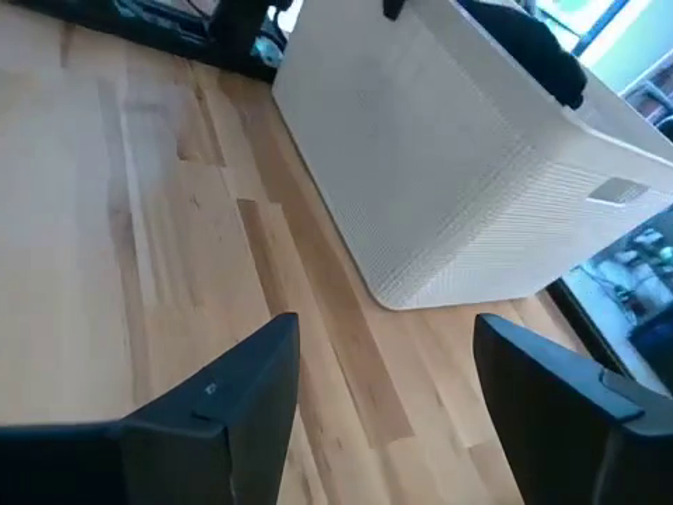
- point (x=466, y=140) distance to camera (centimeters): 31.8
- point (x=596, y=86) behind point (x=391, y=72) (depth) (centimeters): 13.1
- nearest pick (point (x=662, y=326), point (x=365, y=86)): point (x=365, y=86)
- depth at point (x=80, y=70) (centimeters): 42.8
